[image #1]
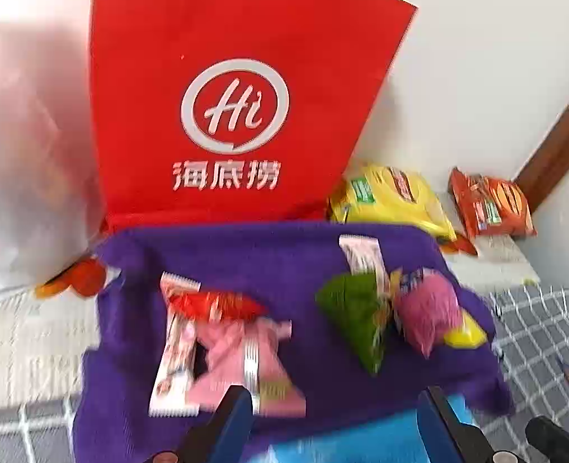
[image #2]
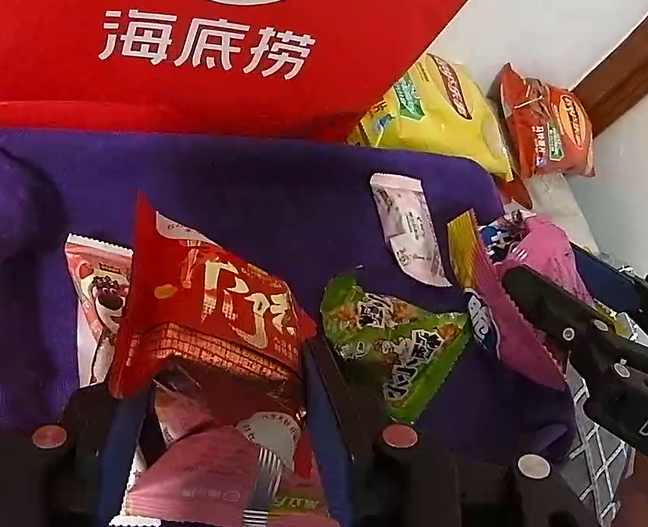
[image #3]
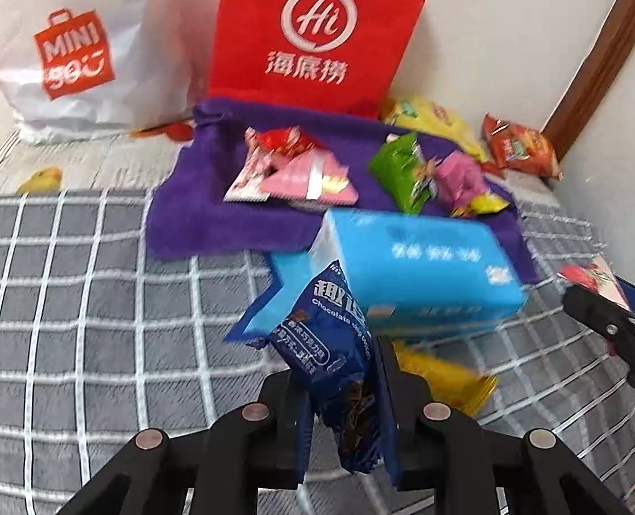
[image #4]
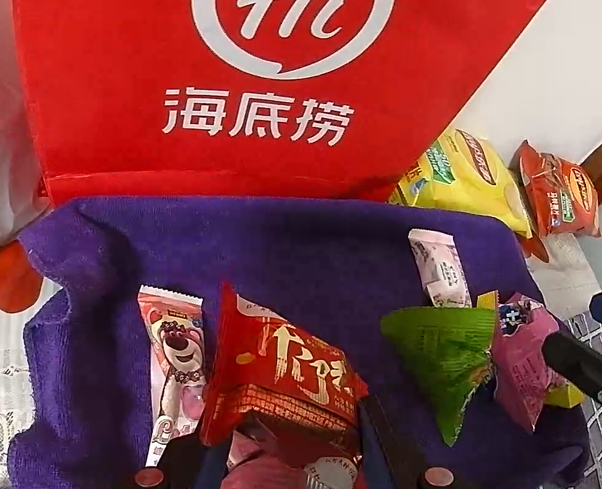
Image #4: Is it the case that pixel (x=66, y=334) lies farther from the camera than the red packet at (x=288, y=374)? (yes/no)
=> Yes.
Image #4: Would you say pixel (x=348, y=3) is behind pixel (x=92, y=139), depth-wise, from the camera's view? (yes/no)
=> No.
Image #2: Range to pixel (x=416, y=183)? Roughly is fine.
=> About 32 cm.
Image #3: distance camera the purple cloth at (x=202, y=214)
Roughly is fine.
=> About 25 cm.
